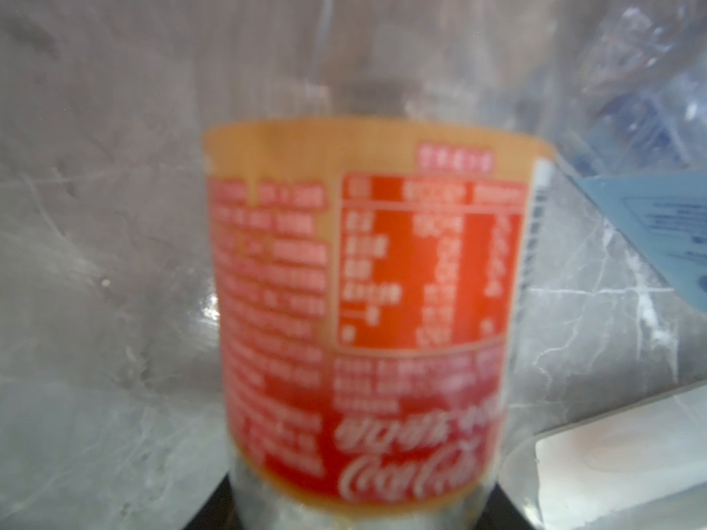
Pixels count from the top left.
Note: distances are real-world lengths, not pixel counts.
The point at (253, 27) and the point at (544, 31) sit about 0.089 meters from each other.
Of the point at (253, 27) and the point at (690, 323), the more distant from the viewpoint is the point at (690, 323).
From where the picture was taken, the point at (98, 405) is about 0.105 meters away.
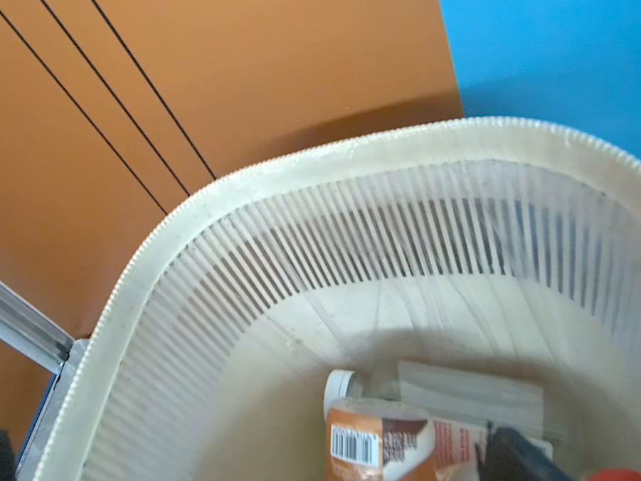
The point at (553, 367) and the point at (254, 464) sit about 0.197 meters from each other.
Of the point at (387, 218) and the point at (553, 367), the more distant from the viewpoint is the point at (553, 367).
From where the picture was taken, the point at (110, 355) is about 0.235 meters away.
